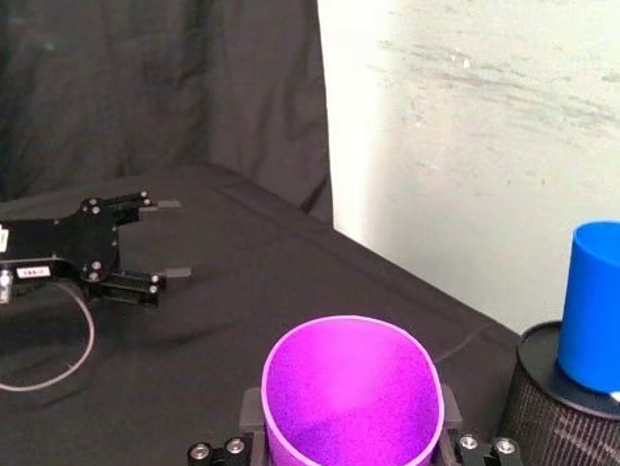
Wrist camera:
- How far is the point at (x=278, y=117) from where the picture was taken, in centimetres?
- About 92.0cm.
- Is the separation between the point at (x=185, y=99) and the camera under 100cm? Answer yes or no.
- Yes.
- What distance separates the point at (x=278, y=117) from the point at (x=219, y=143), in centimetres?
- About 11.4cm.
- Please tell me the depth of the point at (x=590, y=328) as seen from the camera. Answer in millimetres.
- About 271mm.
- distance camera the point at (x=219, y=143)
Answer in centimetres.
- About 91.4cm.
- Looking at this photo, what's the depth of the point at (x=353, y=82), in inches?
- About 39.1in.
